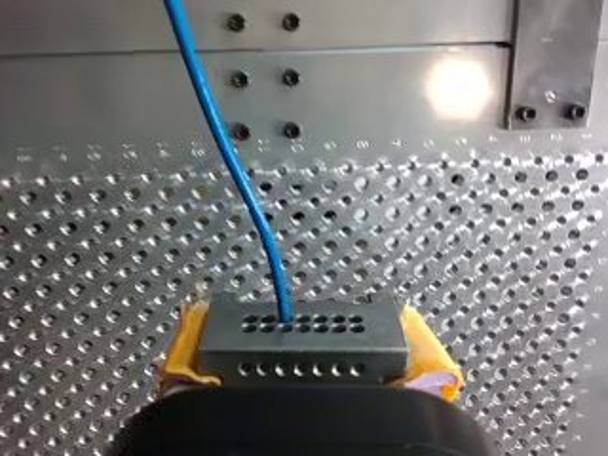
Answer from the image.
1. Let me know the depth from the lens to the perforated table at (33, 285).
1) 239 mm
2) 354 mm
2)
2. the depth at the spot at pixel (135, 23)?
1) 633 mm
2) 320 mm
2)
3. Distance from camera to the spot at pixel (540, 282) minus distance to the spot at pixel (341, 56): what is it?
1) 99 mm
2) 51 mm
2)
